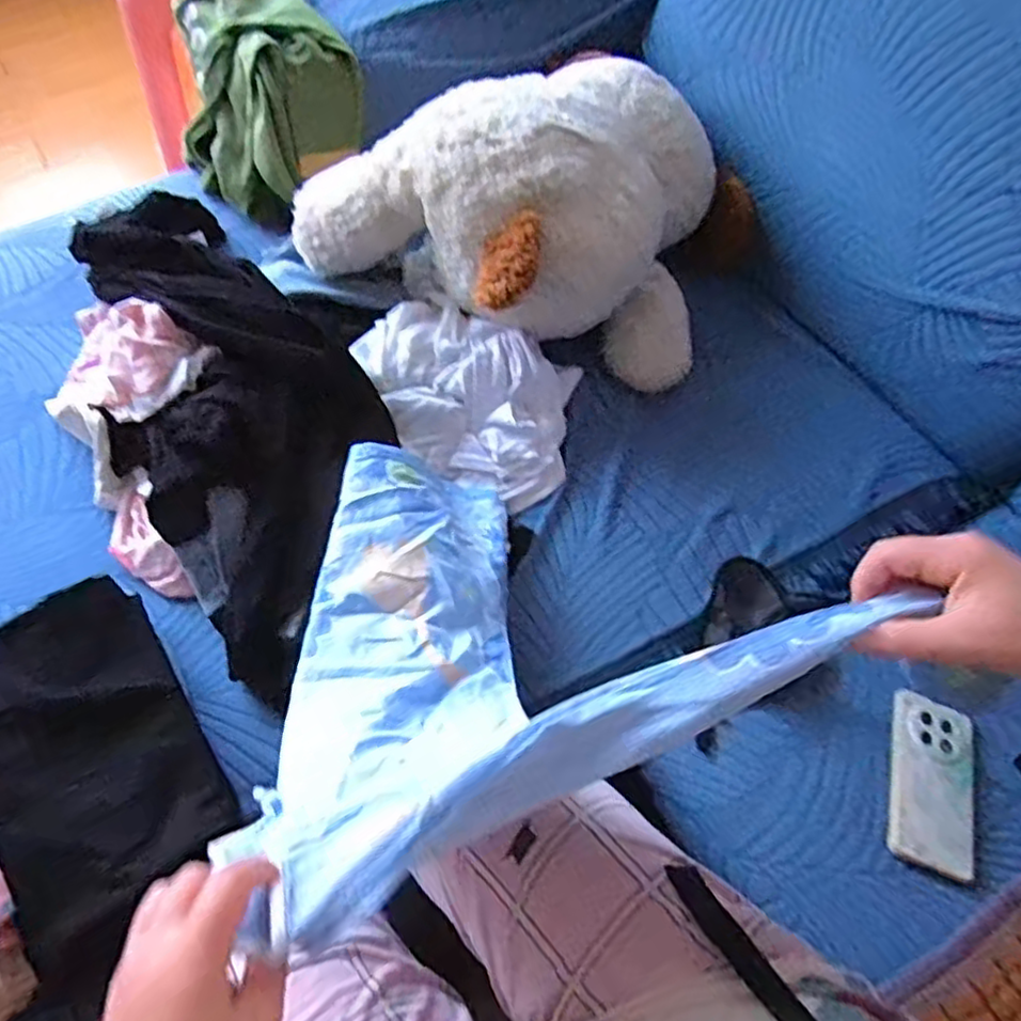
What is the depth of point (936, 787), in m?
0.689
